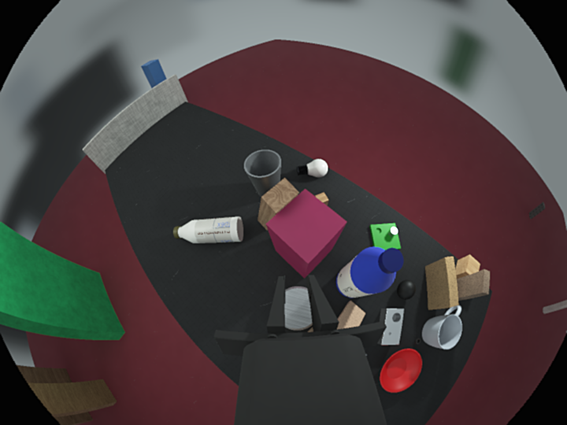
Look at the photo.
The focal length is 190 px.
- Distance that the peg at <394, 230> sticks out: 1.5 centimeters
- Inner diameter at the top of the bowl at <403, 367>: 9.8 centimeters
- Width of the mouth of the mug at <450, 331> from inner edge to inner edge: 7.1 centimeters
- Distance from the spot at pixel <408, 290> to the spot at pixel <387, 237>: 13.3 centimeters
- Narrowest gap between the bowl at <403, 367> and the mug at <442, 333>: 3.2 centimeters
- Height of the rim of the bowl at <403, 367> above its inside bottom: 2.3 centimeters
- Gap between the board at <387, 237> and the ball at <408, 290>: 7.6 centimeters
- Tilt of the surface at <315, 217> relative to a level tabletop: 0 deg
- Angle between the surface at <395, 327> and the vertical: 90 deg
